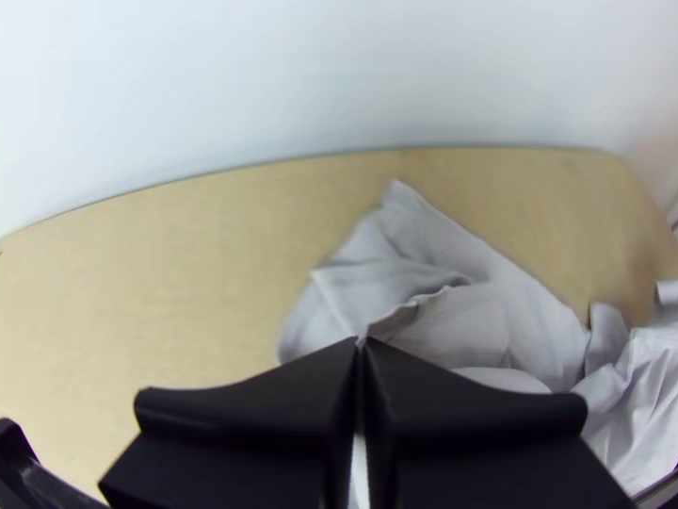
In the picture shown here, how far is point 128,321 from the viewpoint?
0.24 m

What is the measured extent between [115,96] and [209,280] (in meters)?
0.20

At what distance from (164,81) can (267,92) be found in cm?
10.6

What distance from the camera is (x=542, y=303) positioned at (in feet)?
0.97

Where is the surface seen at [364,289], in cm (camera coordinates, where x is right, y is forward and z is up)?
(2.2, 28.2, -3.1)

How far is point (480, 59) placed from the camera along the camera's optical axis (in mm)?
317

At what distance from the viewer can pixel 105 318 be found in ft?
0.79

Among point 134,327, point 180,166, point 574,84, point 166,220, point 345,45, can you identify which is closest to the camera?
point 134,327

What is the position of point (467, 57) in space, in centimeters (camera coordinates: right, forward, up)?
(14.8, 31.2, 23.4)

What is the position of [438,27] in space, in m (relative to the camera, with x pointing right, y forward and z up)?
(0.099, 0.269, 0.239)

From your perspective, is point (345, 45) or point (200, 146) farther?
point (200, 146)

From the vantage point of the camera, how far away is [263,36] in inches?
9.31

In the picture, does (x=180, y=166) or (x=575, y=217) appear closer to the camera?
(x=180, y=166)

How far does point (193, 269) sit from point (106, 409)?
0.16m

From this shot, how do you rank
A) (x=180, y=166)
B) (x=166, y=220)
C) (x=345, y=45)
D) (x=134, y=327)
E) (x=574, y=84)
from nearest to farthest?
(x=134, y=327), (x=345, y=45), (x=166, y=220), (x=180, y=166), (x=574, y=84)

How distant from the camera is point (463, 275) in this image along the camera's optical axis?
0.30 meters

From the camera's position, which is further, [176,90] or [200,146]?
[200,146]

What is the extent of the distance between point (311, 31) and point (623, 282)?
50.7 centimetres

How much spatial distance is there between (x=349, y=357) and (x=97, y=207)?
0.36 metres

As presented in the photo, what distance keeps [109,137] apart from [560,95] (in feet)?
2.07

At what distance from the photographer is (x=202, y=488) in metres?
0.03

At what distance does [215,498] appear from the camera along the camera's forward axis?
0.096ft

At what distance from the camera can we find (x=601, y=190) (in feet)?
1.41
